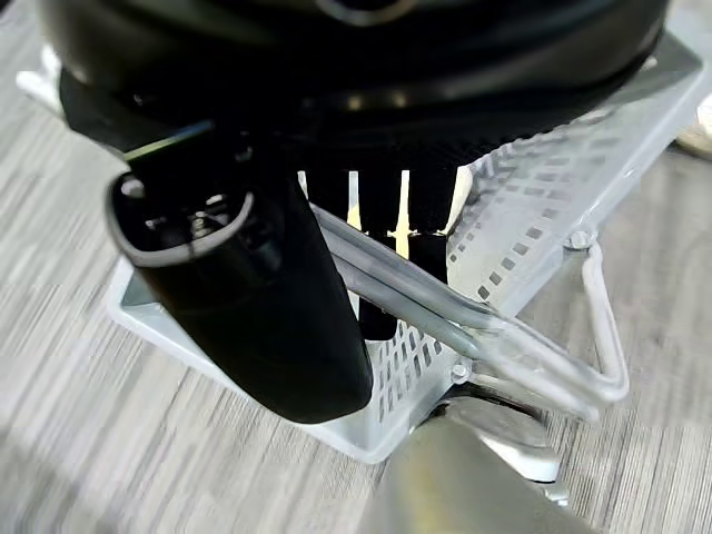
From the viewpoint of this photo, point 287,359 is 0.068 meters away.
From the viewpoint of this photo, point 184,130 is 0.053 meters away.
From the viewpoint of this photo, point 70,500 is 0.688 meters away.
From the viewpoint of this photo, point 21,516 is 0.701 meters away.
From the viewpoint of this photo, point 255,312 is 0.060 meters away.
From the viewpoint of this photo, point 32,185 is 1.044 meters away.
